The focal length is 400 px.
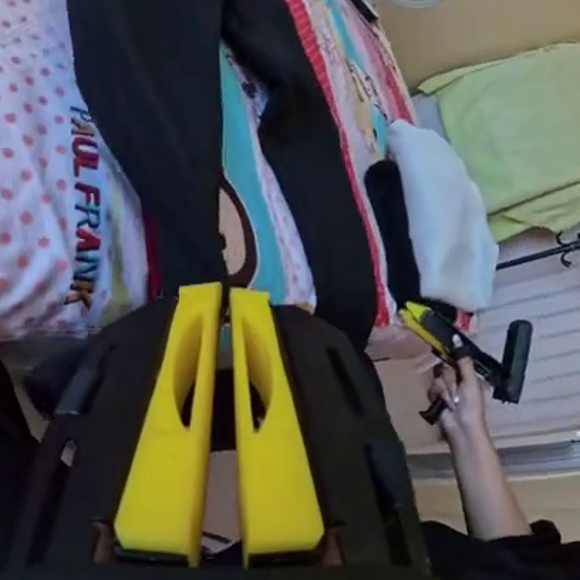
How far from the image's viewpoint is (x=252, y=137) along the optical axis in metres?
0.46

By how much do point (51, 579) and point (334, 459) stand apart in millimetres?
55

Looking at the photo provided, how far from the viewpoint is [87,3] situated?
274 millimetres

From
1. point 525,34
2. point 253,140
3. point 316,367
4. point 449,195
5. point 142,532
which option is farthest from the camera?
point 525,34

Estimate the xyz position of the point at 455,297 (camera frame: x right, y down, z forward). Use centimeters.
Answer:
(29.0, 1.2, 67.8)

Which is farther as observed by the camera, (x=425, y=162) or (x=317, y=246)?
(x=425, y=162)

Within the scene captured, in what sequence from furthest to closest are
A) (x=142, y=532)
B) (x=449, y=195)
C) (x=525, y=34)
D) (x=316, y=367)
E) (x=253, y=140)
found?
(x=525, y=34) > (x=449, y=195) > (x=253, y=140) > (x=316, y=367) > (x=142, y=532)

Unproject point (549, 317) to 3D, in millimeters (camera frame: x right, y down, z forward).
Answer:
(1380, 135, 1911)

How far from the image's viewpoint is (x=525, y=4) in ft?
4.88

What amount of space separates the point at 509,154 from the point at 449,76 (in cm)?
53.7

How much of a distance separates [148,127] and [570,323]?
224.0 centimetres

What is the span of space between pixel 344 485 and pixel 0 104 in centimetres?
30.6

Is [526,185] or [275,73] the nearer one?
[275,73]

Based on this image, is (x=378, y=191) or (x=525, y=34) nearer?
(x=378, y=191)

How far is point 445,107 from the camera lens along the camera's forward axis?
198.4cm

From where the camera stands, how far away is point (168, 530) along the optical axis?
2.30 inches

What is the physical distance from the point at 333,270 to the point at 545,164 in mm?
1839

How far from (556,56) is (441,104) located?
715 millimetres

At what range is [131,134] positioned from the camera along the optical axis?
0.938ft

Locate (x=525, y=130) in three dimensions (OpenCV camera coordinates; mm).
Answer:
(1207, -798, 1782)

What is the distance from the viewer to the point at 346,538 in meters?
0.06

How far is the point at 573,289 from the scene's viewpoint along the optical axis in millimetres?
1844

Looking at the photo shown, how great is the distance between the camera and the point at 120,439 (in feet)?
0.23
